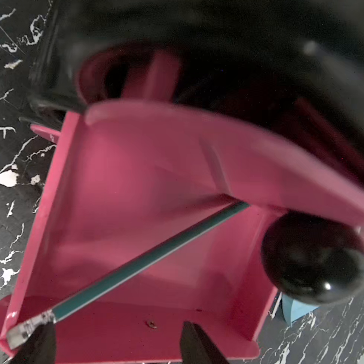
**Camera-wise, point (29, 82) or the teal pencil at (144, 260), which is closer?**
The teal pencil at (144, 260).

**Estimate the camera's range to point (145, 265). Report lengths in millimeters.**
~126 millimeters.

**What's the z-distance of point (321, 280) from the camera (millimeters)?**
~94 millimeters.

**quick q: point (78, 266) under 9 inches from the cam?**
Yes.

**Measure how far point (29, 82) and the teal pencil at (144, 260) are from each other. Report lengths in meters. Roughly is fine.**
~0.14 meters.

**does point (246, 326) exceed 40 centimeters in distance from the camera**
No.

